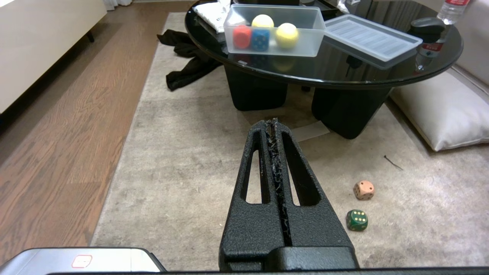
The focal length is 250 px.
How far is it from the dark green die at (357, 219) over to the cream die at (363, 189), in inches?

It's about 4.7 in.

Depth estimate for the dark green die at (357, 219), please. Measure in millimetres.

Somewhere near 716 mm.

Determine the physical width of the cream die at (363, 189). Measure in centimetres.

About 6.5 cm.

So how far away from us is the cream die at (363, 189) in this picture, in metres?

0.797 m, roughly.

